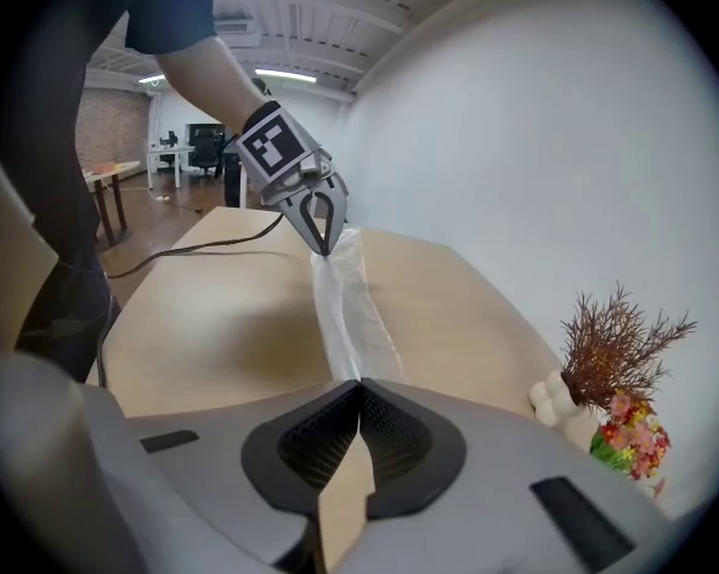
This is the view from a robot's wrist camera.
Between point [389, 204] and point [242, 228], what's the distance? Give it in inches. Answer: 52.9 inches
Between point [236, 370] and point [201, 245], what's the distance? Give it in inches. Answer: 11.9 inches
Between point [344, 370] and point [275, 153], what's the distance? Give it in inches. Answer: 10.7 inches
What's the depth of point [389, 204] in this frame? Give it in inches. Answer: 58.8 inches
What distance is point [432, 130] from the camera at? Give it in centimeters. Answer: 95.4 centimeters
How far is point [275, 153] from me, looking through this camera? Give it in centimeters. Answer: 16.8 centimeters
